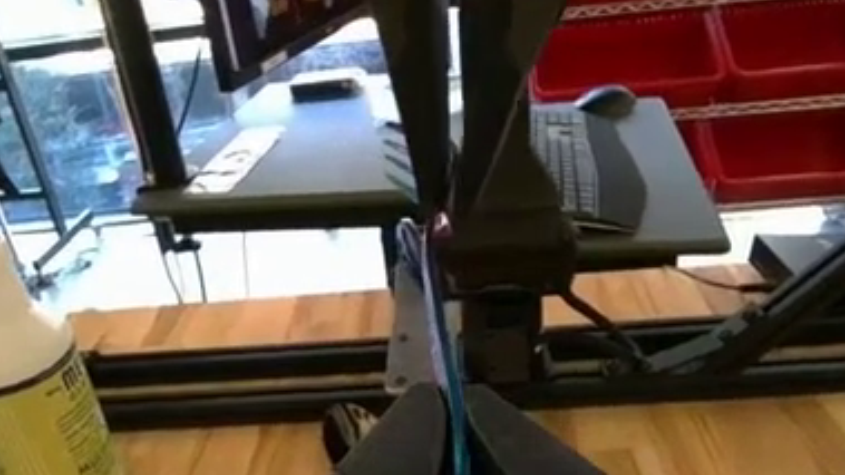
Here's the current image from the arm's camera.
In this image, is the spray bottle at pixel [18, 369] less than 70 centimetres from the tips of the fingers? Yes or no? yes
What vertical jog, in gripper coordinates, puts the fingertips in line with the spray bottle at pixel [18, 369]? 12.1 centimetres down
